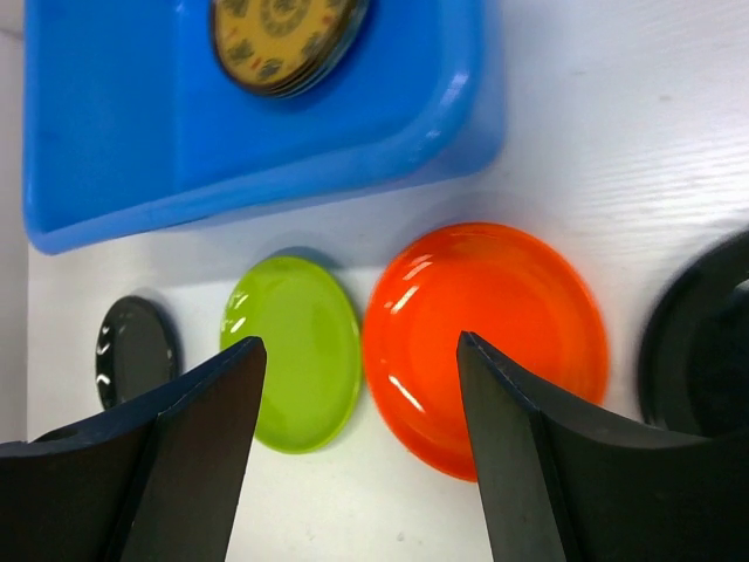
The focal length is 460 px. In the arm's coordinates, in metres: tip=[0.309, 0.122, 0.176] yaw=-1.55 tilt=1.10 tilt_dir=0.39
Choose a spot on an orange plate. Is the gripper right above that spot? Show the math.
Orange plate: at (485, 280)
Where the gripper would land: (512, 338)
Offset right in the image ≈ -0.013 m
Offset up in the image ≈ 0.034 m
Image right, in the arm's axes = (cos(yaw), sin(yaw)) = (cos(-1.55), sin(-1.55)) = (0.021, -1.000)
Image up, in the arm's axes = (-sin(yaw), cos(yaw)) = (1.000, 0.021)
Move = offset right × image right + offset up × image up = -0.013 × (0.021, -1.000) + 0.034 × (1.000, 0.021) = (0.034, 0.014) m
Target = tip + move = (0.309, 0.122) + (0.034, 0.014) = (0.343, 0.136) m
Distance to move = √(0.034² + 0.014²) = 0.037 m
Lined up (within 0.02 m)? 0.037 ≥ 0.02, so no
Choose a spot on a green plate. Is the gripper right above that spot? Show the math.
Green plate: at (289, 303)
Where the gripper would land: (512, 338)
Offset right in the image ≈ -0.175 m
Offset up in the image ≈ 0.028 m
Image right, in the arm's axes = (cos(yaw), sin(yaw)) = (cos(-1.55), sin(-1.55)) = (0.021, -1.000)
Image up, in the arm's axes = (-sin(yaw), cos(yaw)) = (1.000, 0.021)
Move = offset right × image right + offset up × image up = -0.175 × (0.021, -1.000) + 0.028 × (1.000, 0.021) = (0.024, 0.176) m
Target = tip + move = (0.309, 0.122) + (0.024, 0.176) = (0.333, 0.298) m
Distance to move = √(0.024² + 0.176²) = 0.178 m
Lined up (within 0.02 m)? 0.178 ≥ 0.02, so no
